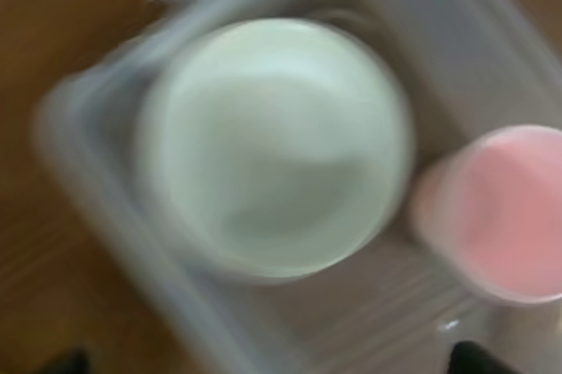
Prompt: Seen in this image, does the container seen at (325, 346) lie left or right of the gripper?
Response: right

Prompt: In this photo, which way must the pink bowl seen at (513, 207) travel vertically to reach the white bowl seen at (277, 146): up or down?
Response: up

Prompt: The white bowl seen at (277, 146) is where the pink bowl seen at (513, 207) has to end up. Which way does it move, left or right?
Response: left

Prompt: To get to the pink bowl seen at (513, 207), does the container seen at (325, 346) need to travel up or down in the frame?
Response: up

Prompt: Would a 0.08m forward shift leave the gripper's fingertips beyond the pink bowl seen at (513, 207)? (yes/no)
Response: No.

